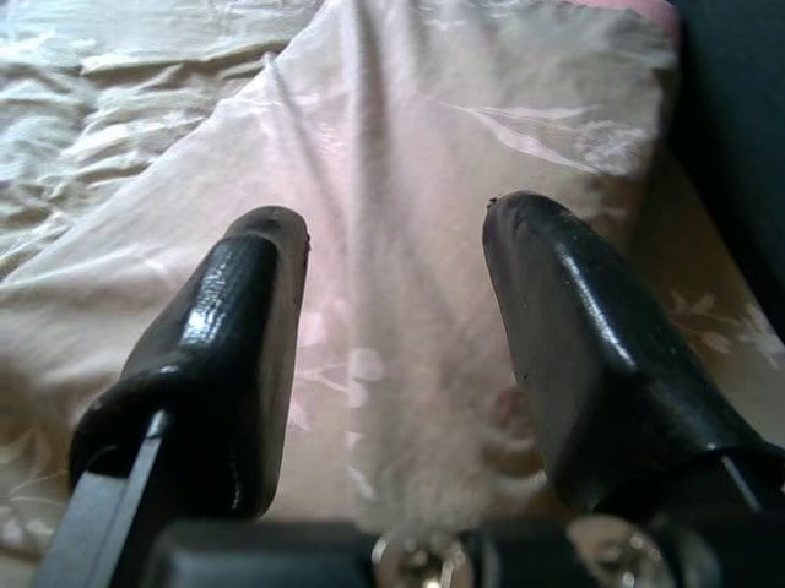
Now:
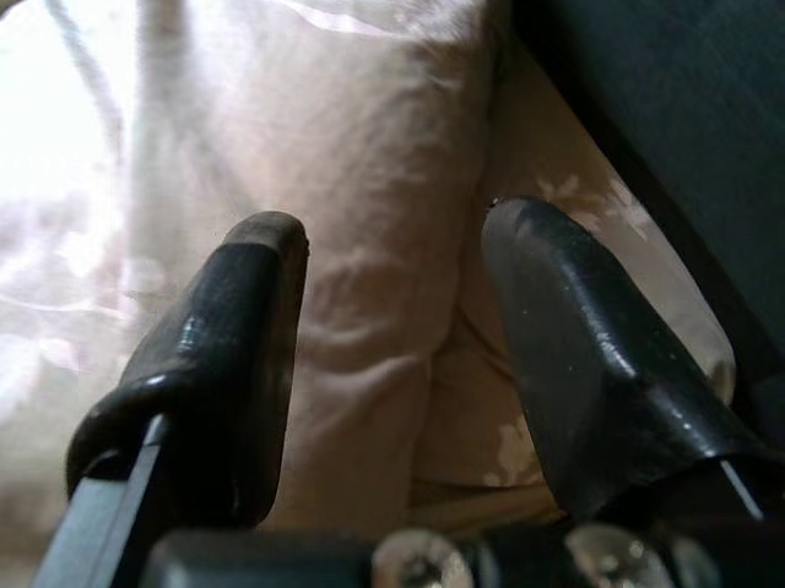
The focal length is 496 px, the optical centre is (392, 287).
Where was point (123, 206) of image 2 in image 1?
[347, 297]
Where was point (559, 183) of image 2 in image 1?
[694, 301]
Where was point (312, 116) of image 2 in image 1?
hidden
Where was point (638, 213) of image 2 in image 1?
[772, 342]
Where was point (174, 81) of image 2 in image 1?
[382, 180]
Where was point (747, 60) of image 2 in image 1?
out of view
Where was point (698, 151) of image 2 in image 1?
out of view
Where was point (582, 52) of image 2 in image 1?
[735, 174]
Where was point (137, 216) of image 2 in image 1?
[361, 309]
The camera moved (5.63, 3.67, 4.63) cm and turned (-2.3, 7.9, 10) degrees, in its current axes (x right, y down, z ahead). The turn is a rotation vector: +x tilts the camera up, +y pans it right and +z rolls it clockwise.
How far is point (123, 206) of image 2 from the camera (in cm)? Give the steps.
Match in image 1: (347, 297)
Lens distortion: small
With the camera's turn undone = (347, 297) rotated by (2.3, -7.9, -10) degrees = (278, 291)
Disparity in x = 278 − 123 = 155 px
Pixels from centre = 278 − 392 = -114 px
Depth = (focal length × move right − pixels from centre × move ahead) / disparity = (496 × 5.63 − (-114) × 4.63) / 155 = (2792.48 − (-527.82)) / 155 = 3320.3 / 155 = 21.4 cm
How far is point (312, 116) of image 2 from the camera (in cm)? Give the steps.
Match in image 1: hidden, so can't triangulate
Depth ≈ 25.0 cm
